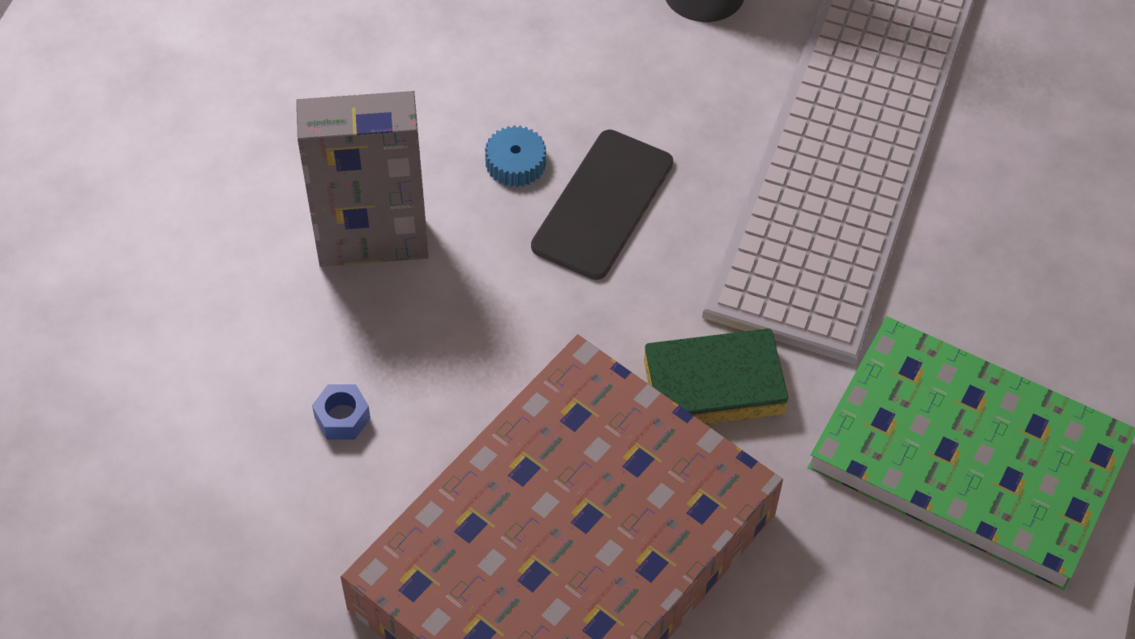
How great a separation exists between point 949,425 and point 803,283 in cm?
17.1

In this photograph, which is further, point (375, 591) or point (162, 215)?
point (162, 215)

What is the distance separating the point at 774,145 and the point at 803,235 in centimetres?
9.8

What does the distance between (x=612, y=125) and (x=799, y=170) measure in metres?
0.170

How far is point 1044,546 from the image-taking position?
1.446 meters

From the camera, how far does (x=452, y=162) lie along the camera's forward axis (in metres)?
1.660

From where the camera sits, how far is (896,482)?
1.473m

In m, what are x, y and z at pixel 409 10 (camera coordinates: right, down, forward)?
(-0.144, -0.281, 1.752)

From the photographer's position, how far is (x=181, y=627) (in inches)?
56.17

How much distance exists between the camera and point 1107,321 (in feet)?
5.186

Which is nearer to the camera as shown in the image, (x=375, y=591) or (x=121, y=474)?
(x=375, y=591)

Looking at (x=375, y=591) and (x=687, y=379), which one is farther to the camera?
(x=687, y=379)

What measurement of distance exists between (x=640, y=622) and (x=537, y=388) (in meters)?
0.206

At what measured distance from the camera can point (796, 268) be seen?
1589 millimetres

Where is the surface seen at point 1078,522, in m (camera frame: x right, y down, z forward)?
(0.387, 0.154, 1.457)

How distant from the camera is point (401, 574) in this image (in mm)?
1386

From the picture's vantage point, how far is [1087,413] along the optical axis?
1.508 meters
